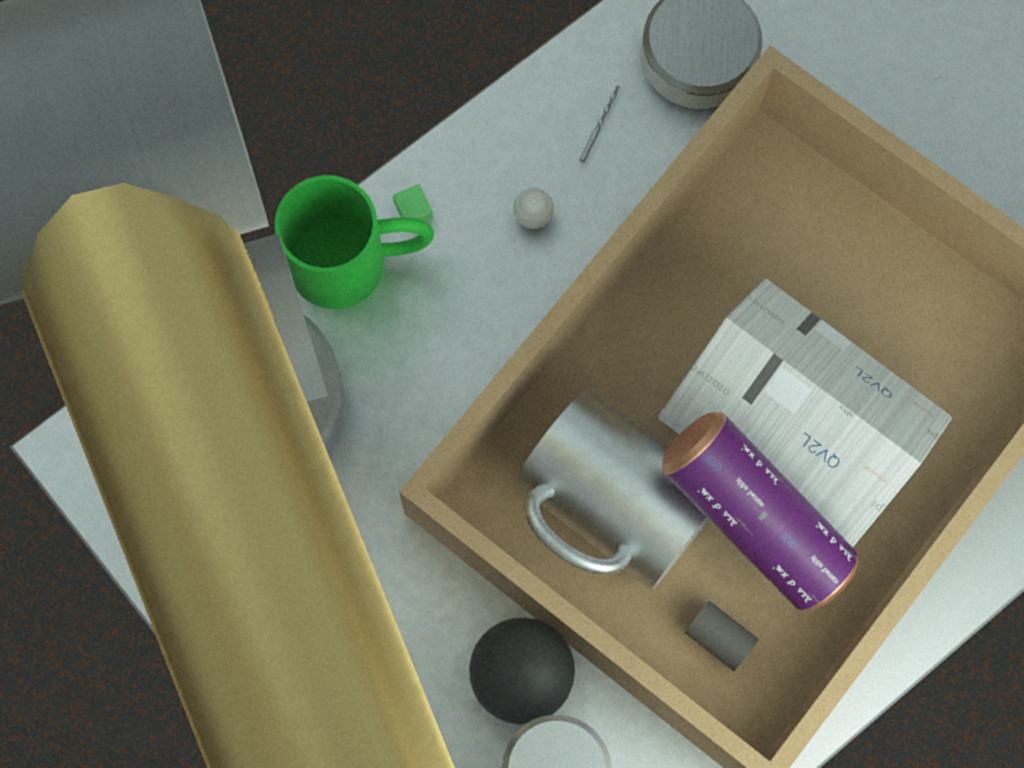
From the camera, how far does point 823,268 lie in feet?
4.401

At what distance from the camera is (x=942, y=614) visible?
128.2 centimetres

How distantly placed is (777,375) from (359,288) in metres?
0.296

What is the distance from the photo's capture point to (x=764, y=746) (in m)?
1.255

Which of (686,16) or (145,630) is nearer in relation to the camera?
(686,16)

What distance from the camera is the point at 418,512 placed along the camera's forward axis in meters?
1.242

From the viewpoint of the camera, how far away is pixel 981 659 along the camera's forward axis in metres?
2.000

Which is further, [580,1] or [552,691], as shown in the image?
[580,1]

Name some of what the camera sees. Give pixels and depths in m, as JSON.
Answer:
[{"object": "block", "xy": [413, 203], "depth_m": 1.339}]

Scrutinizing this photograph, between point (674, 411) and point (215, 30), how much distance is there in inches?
43.52

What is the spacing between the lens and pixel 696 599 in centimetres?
128.0

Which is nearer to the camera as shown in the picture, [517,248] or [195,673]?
[195,673]

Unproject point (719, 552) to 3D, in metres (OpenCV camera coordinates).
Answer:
(0.140, 0.114, 1.288)

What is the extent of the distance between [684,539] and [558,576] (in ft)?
0.366

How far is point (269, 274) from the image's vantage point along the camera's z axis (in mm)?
1129

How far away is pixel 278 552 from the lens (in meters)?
0.650

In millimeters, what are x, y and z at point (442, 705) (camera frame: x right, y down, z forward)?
(-46, 213, 1263)

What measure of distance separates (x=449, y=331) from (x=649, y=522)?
21.5 centimetres
